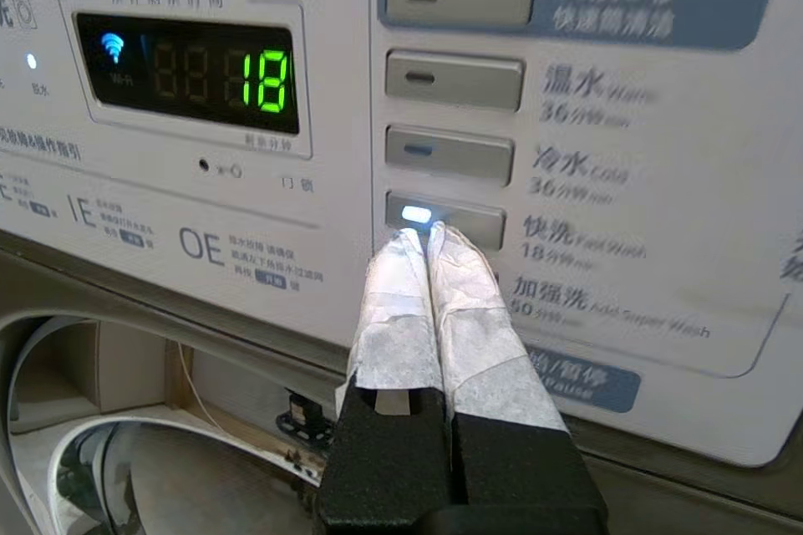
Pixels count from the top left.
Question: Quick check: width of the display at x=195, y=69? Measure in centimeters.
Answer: approx. 2.6 cm

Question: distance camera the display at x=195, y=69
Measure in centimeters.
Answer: approx. 14.4 cm

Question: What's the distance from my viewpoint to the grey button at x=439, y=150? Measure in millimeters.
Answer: approx. 127 mm

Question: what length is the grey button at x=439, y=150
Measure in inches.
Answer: approx. 1.2 in

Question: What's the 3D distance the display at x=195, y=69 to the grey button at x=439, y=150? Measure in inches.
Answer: approx. 2.8 in

